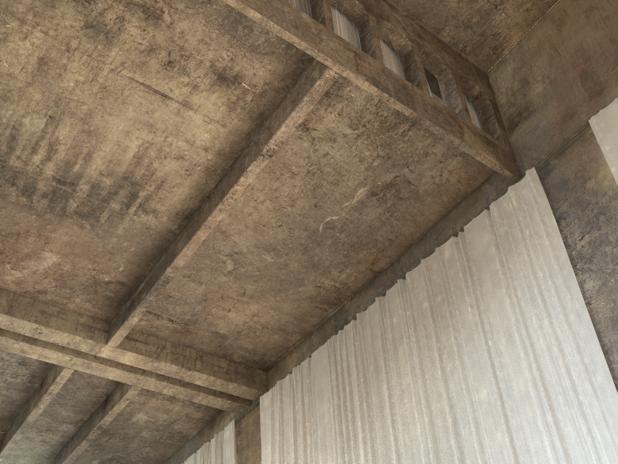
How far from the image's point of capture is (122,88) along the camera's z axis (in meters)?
9.97

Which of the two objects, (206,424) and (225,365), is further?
(206,424)

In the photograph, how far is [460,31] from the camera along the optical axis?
39.6ft

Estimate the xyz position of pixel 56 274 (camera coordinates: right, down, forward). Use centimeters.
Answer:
(-448, 78, 1261)

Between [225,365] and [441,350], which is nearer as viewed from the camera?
[441,350]

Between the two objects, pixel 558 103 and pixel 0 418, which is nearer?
pixel 558 103

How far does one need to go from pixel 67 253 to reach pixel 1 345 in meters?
2.52

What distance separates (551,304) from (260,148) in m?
4.58

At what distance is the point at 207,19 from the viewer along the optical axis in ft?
30.5

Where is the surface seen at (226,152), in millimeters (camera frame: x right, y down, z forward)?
(-1228, -1170, 10837)

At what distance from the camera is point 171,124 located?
10.4 meters

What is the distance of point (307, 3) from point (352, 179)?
2.64 meters

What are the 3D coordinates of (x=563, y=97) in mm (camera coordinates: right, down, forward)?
(3853, -2008, 10723)

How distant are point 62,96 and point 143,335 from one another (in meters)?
5.54

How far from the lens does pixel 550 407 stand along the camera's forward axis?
8361 mm

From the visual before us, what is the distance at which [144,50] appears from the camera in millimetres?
9575

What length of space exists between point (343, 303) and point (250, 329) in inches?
78.9

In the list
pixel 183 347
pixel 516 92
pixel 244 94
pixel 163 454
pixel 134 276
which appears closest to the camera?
pixel 244 94

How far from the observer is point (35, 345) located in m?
13.2

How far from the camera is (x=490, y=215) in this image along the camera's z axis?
10886mm

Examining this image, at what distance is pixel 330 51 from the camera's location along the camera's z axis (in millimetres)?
9253

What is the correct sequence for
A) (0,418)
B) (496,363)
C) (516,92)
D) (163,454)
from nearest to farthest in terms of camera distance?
(496,363), (516,92), (0,418), (163,454)

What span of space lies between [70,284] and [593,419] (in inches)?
363
